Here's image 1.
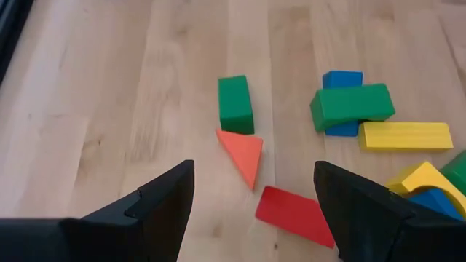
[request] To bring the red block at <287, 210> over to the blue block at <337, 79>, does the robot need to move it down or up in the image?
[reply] up
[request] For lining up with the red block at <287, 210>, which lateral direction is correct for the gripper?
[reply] right
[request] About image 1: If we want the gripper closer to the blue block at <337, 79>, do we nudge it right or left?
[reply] right
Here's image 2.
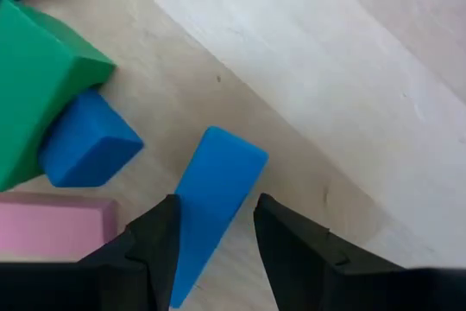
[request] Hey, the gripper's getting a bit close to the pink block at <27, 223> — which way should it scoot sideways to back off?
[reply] right
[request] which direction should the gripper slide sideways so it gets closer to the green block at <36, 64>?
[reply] left
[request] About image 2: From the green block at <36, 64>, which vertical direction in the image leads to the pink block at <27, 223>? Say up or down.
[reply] down
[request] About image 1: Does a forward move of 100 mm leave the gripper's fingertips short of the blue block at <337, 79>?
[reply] yes
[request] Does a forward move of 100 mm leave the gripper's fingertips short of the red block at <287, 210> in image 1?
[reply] no
